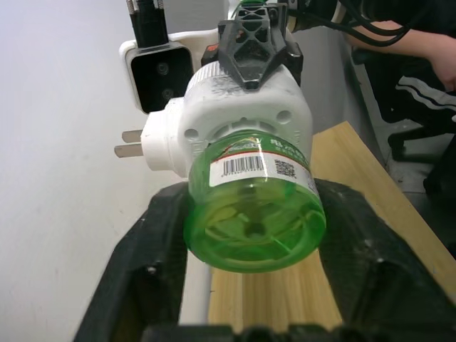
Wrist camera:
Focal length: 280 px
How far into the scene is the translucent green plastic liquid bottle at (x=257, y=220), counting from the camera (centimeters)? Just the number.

7.7

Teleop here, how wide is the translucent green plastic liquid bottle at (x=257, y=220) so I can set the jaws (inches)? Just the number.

1.3

